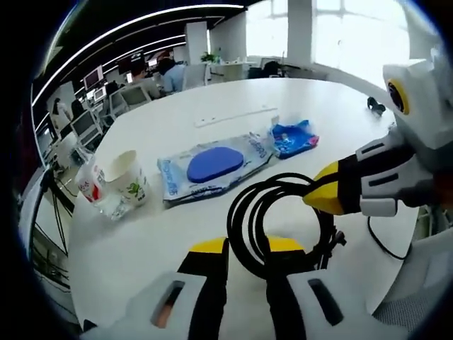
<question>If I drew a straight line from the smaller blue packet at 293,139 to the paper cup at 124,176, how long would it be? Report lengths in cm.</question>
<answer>34.3 cm</answer>
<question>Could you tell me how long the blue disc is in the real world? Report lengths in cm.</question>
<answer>11.0 cm</answer>
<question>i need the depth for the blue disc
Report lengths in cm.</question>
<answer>27.9 cm</answer>
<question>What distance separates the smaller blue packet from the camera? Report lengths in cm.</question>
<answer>32.8 cm</answer>
